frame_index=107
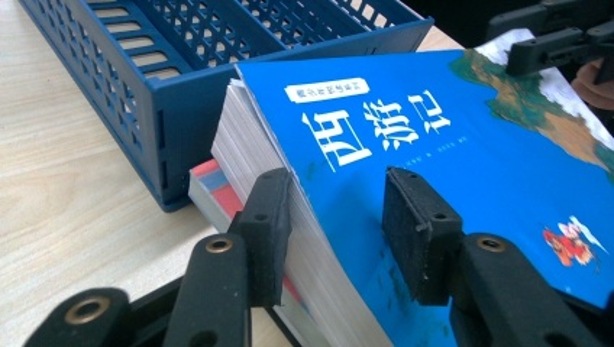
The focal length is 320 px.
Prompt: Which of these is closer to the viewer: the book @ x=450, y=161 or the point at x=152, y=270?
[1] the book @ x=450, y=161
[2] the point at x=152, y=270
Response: [1]

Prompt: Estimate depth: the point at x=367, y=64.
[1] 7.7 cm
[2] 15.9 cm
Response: [2]

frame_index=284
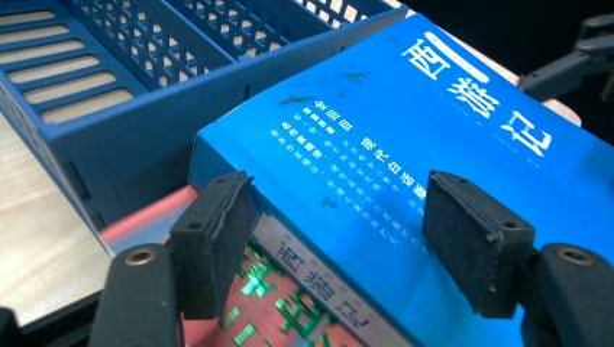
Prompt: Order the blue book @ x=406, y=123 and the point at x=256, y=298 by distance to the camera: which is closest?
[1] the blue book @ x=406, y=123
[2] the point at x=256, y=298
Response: [2]

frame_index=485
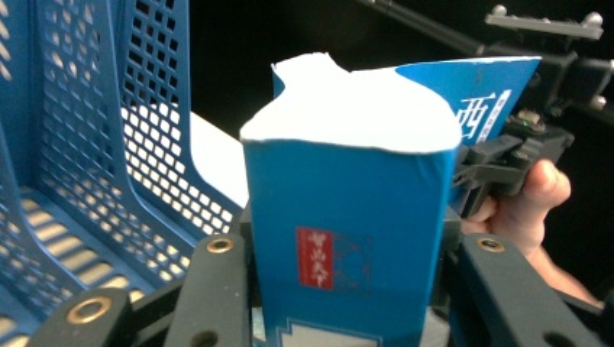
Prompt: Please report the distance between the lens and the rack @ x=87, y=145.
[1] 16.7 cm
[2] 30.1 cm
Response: [2]

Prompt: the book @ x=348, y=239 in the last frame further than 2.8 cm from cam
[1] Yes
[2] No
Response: [1]

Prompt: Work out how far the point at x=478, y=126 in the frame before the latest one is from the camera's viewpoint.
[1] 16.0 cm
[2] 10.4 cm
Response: [1]

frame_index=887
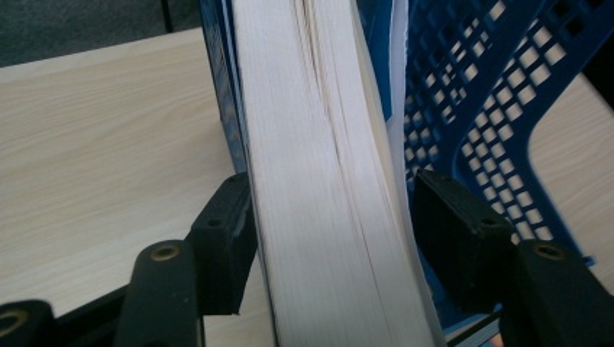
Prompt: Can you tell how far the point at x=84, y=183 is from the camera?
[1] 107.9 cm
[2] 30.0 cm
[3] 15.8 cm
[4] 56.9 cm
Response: [2]

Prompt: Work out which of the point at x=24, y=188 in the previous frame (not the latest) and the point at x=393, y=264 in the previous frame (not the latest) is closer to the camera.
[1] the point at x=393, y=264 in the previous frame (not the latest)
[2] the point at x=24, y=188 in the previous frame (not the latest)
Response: [1]

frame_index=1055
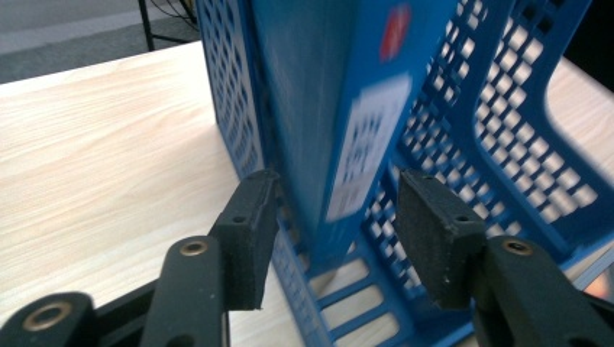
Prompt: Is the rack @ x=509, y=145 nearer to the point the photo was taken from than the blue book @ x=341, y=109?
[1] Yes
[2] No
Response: [2]

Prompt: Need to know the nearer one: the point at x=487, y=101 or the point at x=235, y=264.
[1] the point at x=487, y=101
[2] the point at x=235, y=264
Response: [2]

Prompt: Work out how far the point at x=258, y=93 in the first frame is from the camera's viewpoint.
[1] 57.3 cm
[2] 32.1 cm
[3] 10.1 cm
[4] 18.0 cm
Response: [3]

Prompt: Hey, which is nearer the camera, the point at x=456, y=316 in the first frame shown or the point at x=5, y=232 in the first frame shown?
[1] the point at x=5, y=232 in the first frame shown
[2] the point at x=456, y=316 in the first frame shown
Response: [2]

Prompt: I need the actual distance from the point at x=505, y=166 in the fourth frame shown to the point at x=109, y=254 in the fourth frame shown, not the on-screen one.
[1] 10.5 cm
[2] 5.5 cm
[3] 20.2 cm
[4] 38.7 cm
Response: [4]

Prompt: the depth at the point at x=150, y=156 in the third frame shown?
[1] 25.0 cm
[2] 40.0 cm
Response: [2]

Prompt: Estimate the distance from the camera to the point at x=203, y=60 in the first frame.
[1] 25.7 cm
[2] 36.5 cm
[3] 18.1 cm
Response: [1]

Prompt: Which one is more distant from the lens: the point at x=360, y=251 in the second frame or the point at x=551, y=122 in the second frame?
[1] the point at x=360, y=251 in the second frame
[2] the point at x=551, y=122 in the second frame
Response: [2]

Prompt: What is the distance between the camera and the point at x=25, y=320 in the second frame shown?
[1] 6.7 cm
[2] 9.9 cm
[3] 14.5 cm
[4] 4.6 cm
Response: [3]

